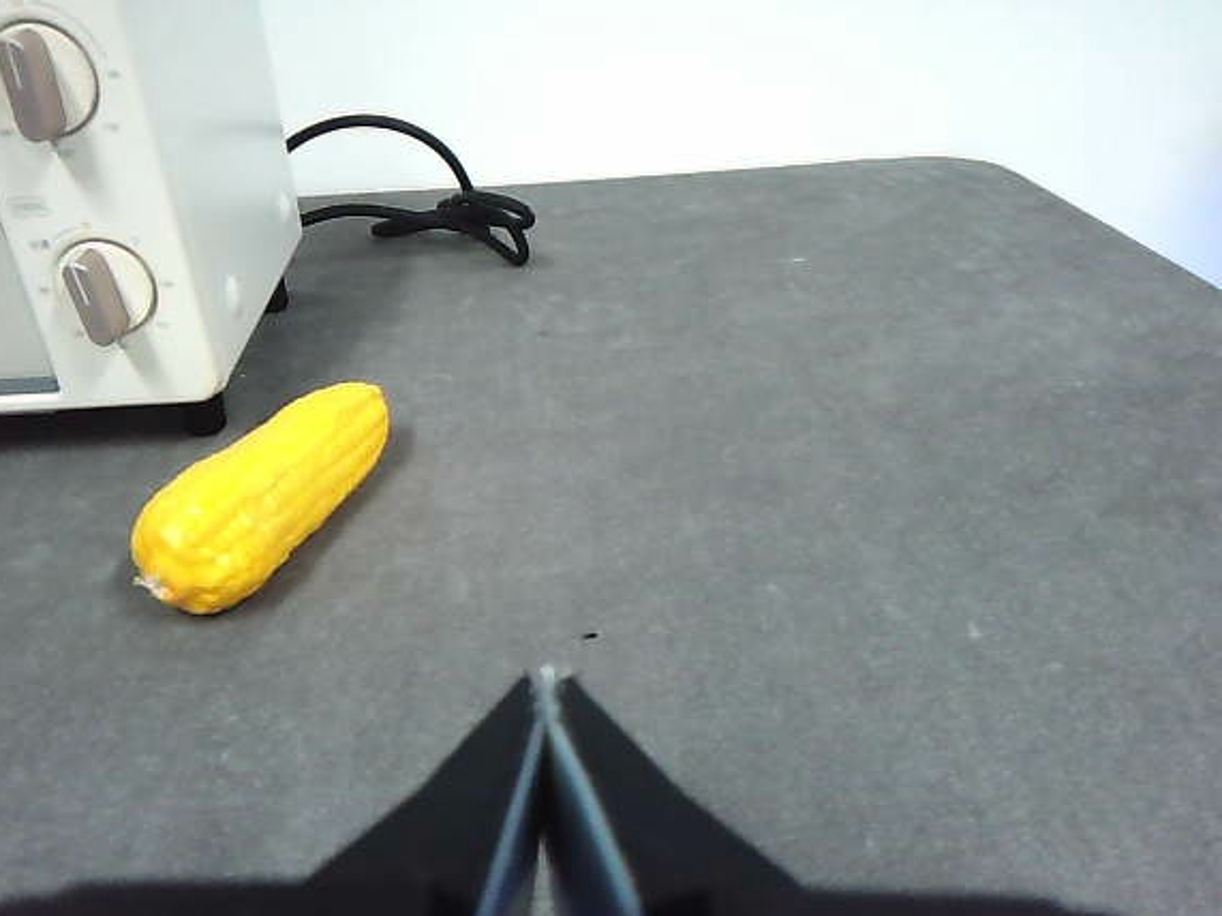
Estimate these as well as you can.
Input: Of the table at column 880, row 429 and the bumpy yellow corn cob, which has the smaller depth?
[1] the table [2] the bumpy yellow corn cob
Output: 2
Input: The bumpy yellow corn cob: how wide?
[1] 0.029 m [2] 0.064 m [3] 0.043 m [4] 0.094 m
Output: 3
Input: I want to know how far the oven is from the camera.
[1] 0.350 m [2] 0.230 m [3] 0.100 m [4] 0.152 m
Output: 1
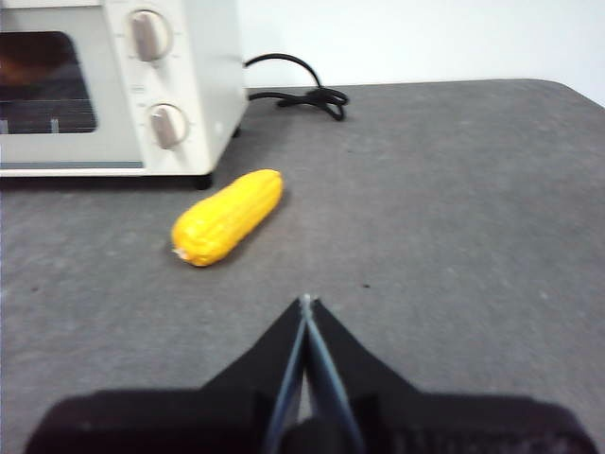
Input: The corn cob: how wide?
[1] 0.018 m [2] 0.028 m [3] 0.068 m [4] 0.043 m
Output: 4
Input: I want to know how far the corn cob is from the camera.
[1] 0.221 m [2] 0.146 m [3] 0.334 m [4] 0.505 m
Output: 3
